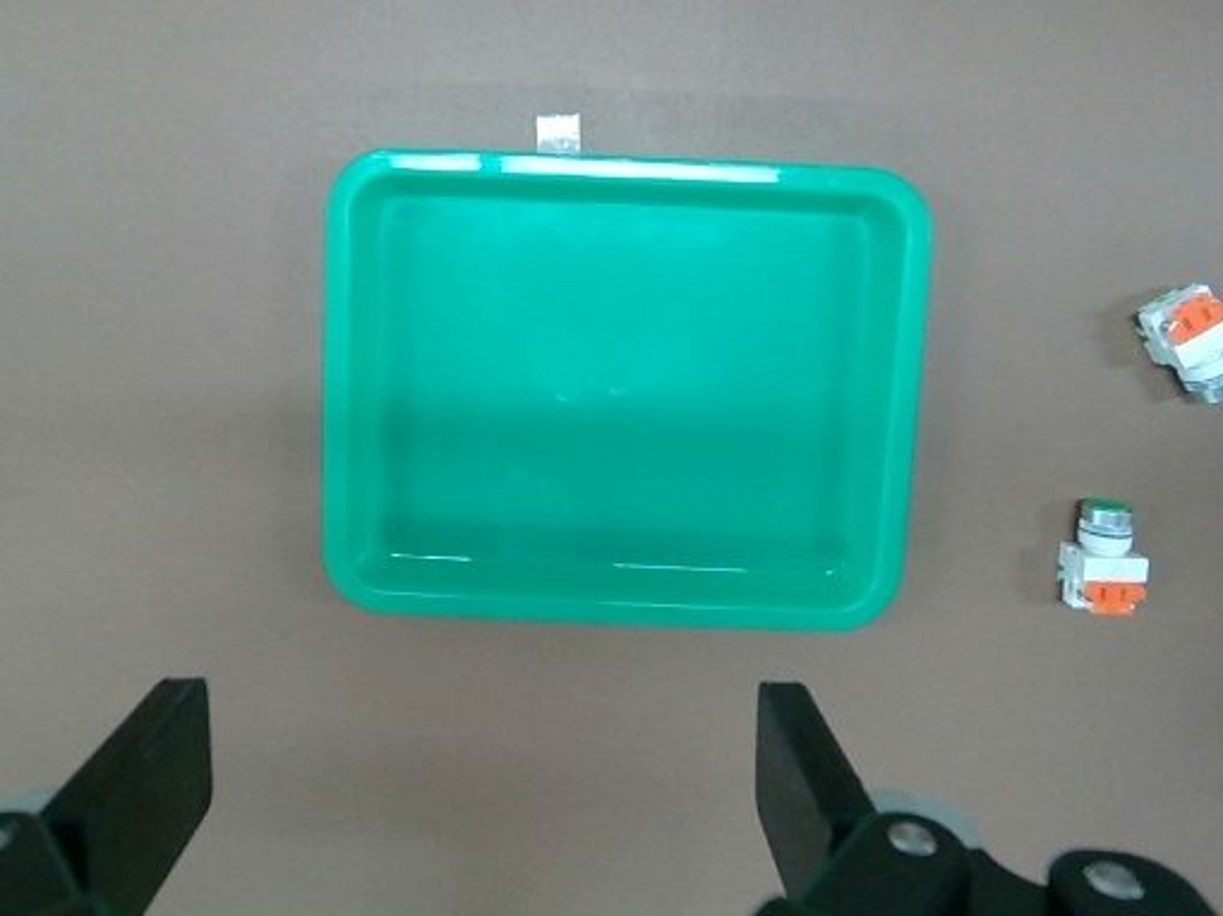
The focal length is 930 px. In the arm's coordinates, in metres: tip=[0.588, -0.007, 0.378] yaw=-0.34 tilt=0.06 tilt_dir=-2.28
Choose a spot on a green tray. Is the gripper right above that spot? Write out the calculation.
Green tray: at (624, 377)
Going straight down, the gripper lands at: (541, 364)
Error right in the image ≈ 0.048 m
Error up in the image ≈ -0.010 m
Image right, in the arm's axes = (cos(yaw), sin(yaw)) = (cos(-0.34), sin(-0.34)) = (0.943, -0.333)
Image up, in the arm's axes = (-sin(yaw), cos(yaw)) = (0.333, 0.943)
Move = error right × image right + error up × image up = 0.048 × (0.943, -0.333) + (-0.010) × (0.333, 0.943) = (0.042, -0.025) m
New position = tip + move = (0.588, -0.007) + (0.042, -0.025) = (0.630, -0.032) m
Distance to move = √(0.042² + (-0.025)²) = 0.049 m
Lined up (within 0.02 m)? 0.049 ≥ 0.02, so no
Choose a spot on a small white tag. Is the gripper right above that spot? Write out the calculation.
Small white tag: at (562, 125)
Going straight down, the gripper lands at: (541, 364)
Error right in the image ≈ 0.014 m
Error up in the image ≈ 0.135 m
Image right, in the arm's axes = (cos(yaw), sin(yaw)) = (cos(-0.34), sin(-0.34)) = (0.943, -0.333)
Image up, in the arm's axes = (-sin(yaw), cos(yaw)) = (0.333, 0.943)
Move = error right × image right + error up × image up = 0.014 × (0.943, -0.333) + 0.135 × (0.333, 0.943) = (0.058, 0.123) m
New position = tip + move = (0.588, -0.007) + (0.058, 0.123) = (0.646, 0.116) m
Distance to move = √(0.058² + 0.123²) = 0.136 m
Lined up (within 0.02 m)? 0.136 ≥ 0.02, so no
